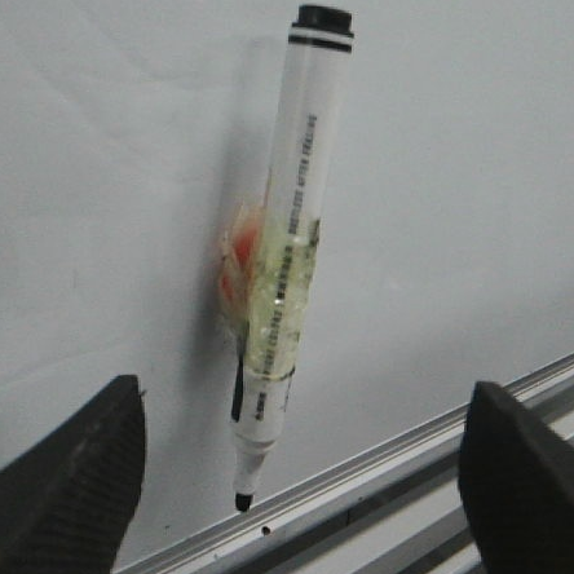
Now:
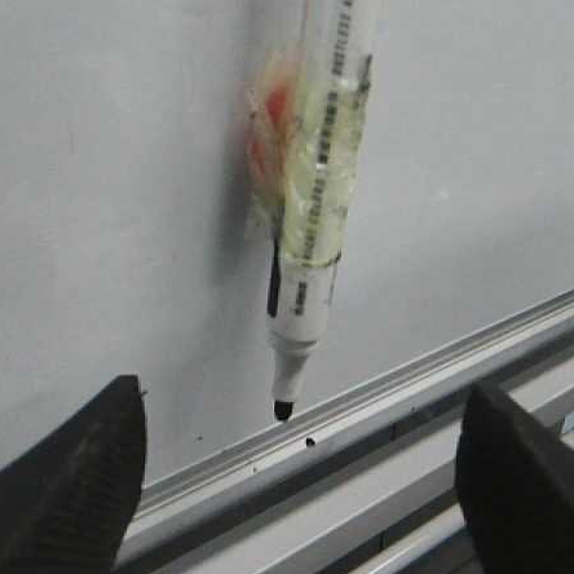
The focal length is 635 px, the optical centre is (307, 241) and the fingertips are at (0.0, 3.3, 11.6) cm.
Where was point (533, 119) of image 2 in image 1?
[461, 247]
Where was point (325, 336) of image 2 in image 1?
[281, 436]
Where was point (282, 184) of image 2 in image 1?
[247, 312]
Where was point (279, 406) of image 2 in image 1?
[240, 498]
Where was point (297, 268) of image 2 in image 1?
[258, 381]
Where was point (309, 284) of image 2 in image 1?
[267, 394]
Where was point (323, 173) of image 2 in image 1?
[281, 307]
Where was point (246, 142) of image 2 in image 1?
[217, 277]
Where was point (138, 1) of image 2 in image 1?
[135, 176]
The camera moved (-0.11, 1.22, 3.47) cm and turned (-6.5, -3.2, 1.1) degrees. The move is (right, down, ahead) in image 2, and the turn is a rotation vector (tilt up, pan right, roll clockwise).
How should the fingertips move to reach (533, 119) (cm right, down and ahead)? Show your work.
Same point in image 1: (461, 247)
Lens distortion: small
Without the rotation = (461, 247) rotated by (6.5, 3.2, -1.1) degrees = (500, 171)
Shift in y = 171 - 119 = 52 px
Pixels from centre = 171 - 241 = -70 px
Depth = (focal length * move down - pixels from centre * move ahead) / shift = (635 * 1.22 - (-70) * 3.47) / 52 = (774.7 - (-242.9)) / 52 = 1017.6 / 52 = 19.6 cm
Right of the camera = (x - centre x) * depth / focal length = (533 - 307) * 19.6 / 635 = 7.0 cm
Down from the camera = (y - centre y) * depth / focal length = (119 - 241) * 19.6 / 635 = -3.8 cm
From the fingertips = (right, down, depth) - fingertips = (7.0, -3.8, 19.6) - (0.0, 3.3, 11.6) = (7.0, -7.1, 8.0) cm
Is that point where the fingertips would close? no
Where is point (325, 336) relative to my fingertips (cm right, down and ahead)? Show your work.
Same point in image 1: (281, 436)
Lens distortion: small, but there's too little parallax to triangulate reliably
Depth by eye ≈ 18.5 cm
Right of the camera = (x - centre x) * depth / focal length = (325 - 307) * 18.5 / 635 = 0.5 cm
Down from the camera = (y - centre y) * depth / focal length = (336 - 241) * 18.5 / 635 = 2.8 cm
From the fingertips = (right, down, depth) - fingertips = (0.5, 2.8, 18.5) - (0.0, 3.3, 11.6) = (0.5, -0.5, 6.9) cm
Is that point where the fingertips would close? no
